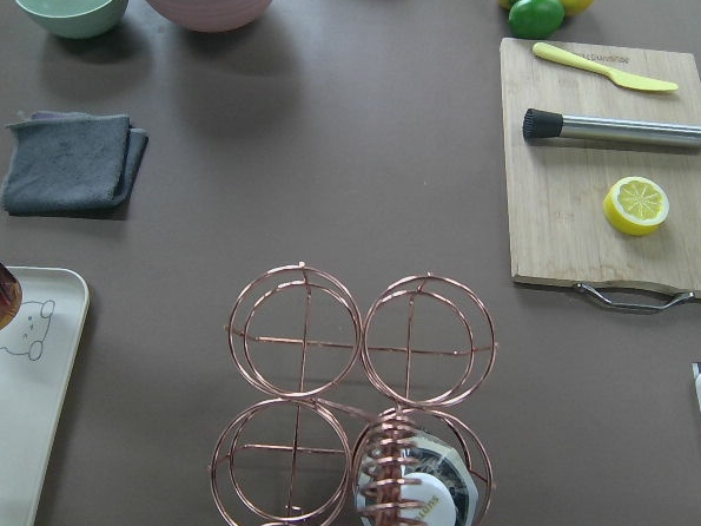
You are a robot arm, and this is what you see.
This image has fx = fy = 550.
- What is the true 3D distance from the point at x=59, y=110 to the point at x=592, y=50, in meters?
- around 0.644 meters
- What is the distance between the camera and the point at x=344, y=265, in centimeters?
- around 55.5 centimeters
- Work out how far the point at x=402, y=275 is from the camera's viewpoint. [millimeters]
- around 552 millimeters
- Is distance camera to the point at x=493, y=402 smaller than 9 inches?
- no
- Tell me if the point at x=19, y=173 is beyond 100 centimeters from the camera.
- no
